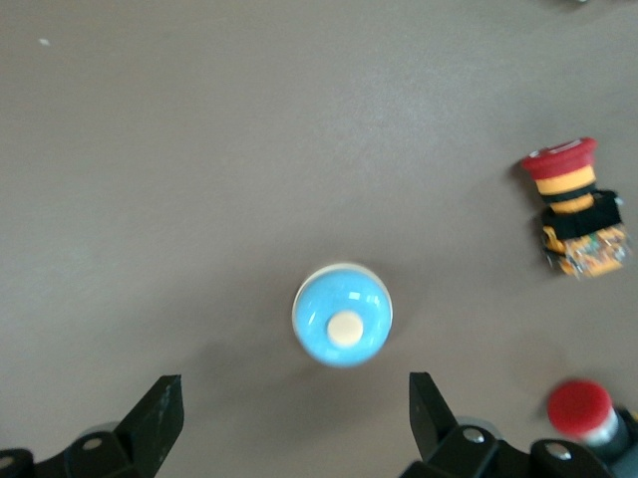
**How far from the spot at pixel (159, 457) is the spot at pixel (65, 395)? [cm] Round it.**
about 19 cm

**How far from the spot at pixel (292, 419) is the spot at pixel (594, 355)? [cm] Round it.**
about 20 cm

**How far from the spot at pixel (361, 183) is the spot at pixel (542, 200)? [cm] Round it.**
about 12 cm

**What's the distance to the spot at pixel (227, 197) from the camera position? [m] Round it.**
about 0.25 m

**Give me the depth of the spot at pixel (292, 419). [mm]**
about 262 mm

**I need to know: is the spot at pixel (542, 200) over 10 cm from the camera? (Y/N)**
Y

